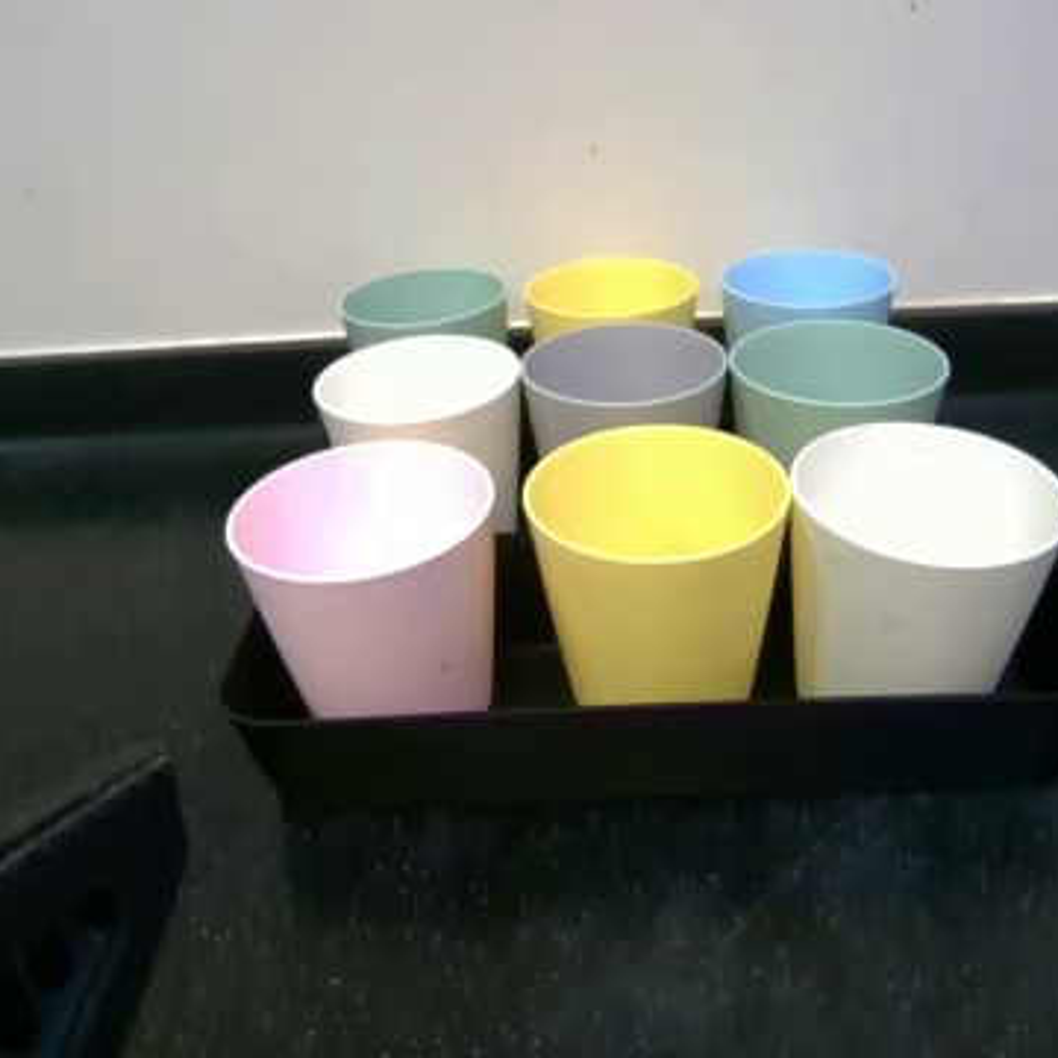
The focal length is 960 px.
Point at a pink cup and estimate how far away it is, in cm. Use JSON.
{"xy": [360, 539], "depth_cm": 29.1}
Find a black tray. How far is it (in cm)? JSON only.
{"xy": [530, 750], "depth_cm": 27.0}
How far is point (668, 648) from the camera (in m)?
0.261
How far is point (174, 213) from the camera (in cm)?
45.6
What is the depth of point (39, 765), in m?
0.317
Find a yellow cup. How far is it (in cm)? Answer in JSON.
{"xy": [653, 504], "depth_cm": 30.6}
